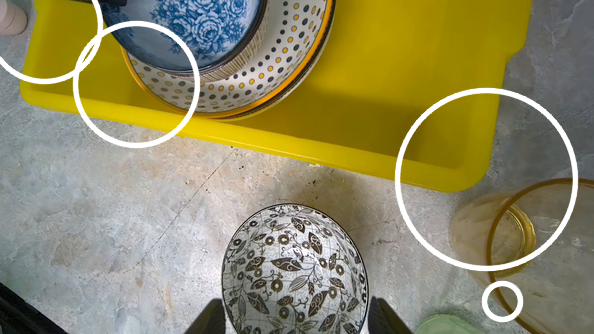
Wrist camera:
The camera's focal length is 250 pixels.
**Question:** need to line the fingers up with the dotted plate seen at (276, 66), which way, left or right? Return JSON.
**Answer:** {"estimate": "left"}

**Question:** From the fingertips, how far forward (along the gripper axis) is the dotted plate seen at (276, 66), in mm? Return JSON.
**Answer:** {"estimate_mm": 191}

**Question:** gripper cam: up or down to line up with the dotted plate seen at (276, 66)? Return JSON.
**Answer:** {"estimate": "up"}

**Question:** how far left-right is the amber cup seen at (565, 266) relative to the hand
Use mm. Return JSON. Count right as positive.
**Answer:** {"right_mm": 218}

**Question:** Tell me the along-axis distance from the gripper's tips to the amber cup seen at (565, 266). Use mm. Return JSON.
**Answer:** {"estimate_mm": 83}

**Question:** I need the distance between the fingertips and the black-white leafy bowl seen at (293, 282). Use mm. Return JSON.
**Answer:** {"estimate_mm": 157}

